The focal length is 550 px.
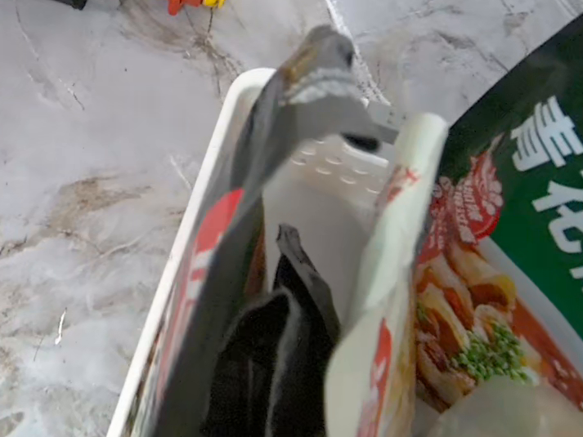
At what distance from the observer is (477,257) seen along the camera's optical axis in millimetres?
272

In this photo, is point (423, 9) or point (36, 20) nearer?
point (36, 20)

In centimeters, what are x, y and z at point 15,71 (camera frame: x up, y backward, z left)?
(8.8, -31.8, 17.5)

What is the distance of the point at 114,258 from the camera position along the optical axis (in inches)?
12.47

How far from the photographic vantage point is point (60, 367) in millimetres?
296

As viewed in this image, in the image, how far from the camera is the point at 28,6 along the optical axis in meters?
0.328

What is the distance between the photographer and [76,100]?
1.073ft

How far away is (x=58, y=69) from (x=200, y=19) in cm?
10.2

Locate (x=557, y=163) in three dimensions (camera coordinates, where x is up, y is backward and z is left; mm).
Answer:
(20, -234, -85)

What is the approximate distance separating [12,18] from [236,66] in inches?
6.07

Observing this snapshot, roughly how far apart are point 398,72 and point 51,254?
0.814ft

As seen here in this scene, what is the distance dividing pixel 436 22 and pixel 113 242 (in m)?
0.255

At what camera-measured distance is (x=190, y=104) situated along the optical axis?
0.349m

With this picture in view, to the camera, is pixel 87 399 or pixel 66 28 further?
pixel 66 28

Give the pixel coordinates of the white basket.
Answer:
[171,302]

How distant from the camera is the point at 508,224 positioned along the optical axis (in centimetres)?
25.5

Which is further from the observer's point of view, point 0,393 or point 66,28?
point 66,28

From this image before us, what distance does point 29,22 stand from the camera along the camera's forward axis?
12.86 inches
